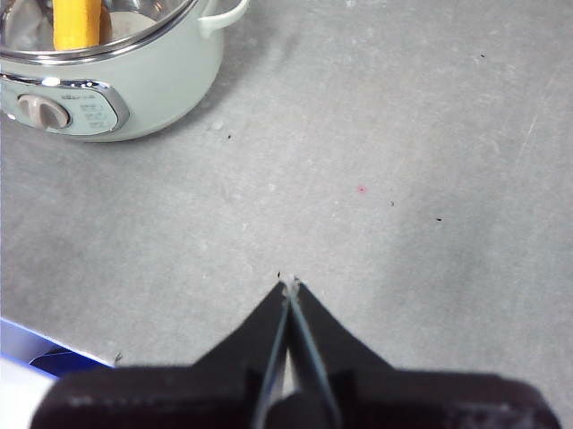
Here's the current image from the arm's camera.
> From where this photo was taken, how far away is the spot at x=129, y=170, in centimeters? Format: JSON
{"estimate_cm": 42.6}
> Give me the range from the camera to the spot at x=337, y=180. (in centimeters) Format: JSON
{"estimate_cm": 44.7}
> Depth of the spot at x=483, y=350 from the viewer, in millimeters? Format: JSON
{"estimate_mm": 399}
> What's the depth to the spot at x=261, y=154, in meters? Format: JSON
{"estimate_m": 0.449}
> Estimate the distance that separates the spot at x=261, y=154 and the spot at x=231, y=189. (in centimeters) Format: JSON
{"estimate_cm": 5.5}
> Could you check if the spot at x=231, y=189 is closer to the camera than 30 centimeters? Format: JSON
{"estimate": false}
